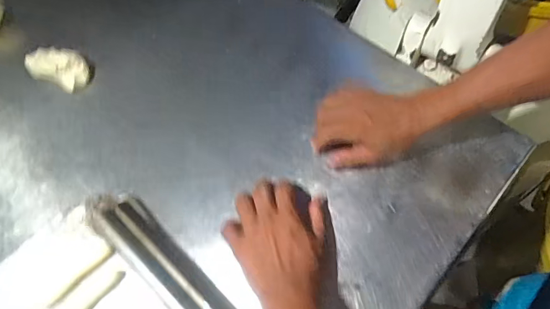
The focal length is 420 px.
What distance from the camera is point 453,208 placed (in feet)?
1.626

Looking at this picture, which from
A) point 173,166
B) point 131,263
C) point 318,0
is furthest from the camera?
point 318,0

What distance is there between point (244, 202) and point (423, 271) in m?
0.220

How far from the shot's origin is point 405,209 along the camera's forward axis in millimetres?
502

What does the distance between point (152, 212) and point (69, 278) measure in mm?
121

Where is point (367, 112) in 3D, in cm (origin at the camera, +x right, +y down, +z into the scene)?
(11.2, -5.0, 48.5)

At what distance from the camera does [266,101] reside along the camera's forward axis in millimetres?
602

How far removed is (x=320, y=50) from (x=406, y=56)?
130mm

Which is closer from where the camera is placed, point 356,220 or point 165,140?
point 356,220

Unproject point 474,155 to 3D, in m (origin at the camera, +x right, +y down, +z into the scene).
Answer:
(0.261, 0.001, 0.516)

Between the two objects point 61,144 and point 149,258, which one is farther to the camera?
point 61,144

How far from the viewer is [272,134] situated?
0.576m

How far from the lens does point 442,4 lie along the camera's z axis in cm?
51.4

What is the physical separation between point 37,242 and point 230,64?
33.0 centimetres

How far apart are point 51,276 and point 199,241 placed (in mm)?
151

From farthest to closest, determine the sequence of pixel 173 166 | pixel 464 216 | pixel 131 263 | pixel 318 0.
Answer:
pixel 318 0 → pixel 173 166 → pixel 464 216 → pixel 131 263

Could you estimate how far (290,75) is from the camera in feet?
2.021

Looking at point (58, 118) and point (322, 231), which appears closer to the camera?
point (322, 231)

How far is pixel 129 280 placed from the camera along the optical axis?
0.430 meters

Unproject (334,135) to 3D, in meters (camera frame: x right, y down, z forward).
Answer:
(0.075, -0.024, 0.503)

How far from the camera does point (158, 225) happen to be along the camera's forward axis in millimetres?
532

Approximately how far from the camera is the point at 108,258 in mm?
444

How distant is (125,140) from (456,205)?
0.451 meters
